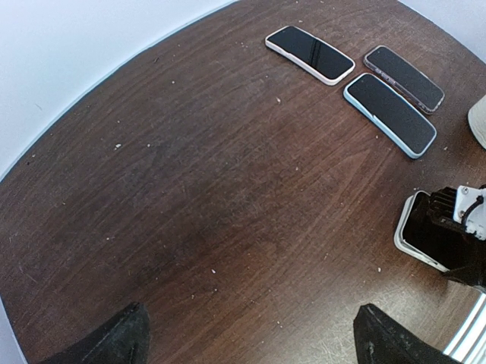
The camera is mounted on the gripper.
The white phone case at x=272, y=45: lateral and vertical shift needed to align the TCP? Tell me briefly.

Go 3.3 centimeters right and 15.1 centimeters up.

For this image, determine the depth of the white phone case at x=272, y=45. Tell me briefly.

Somewhere near 38.7 centimeters.

